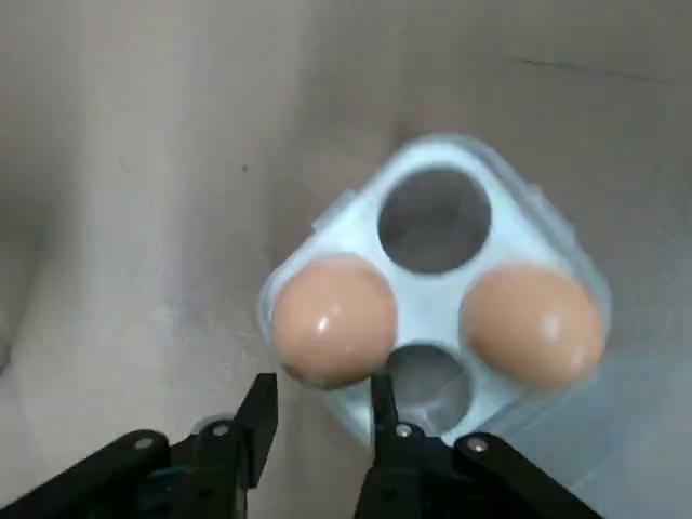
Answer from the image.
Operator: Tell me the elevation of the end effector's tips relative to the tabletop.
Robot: The drop is 0.038 meters.
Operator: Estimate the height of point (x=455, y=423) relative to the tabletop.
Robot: Its height is 0.047 meters.
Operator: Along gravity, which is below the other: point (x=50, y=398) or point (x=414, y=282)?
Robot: Point (x=50, y=398) is lower.
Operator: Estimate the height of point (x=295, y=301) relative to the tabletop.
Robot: Its height is 0.060 meters.
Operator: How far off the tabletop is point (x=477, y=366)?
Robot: It's 0.048 meters up.
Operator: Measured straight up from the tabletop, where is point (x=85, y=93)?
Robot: Its height is 0.000 meters.
